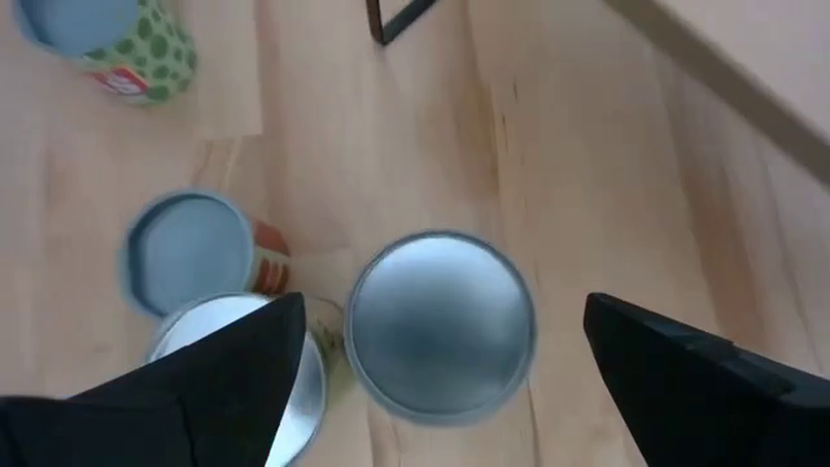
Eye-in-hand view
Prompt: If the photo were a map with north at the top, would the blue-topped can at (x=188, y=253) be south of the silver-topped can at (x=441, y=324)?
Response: No.

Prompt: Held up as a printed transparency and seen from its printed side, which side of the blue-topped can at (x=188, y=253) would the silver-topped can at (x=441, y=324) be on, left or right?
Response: Right.

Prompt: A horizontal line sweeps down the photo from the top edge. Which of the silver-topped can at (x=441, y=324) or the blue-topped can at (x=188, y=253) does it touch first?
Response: The blue-topped can.

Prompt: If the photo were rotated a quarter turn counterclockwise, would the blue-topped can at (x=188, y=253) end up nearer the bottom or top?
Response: Bottom.

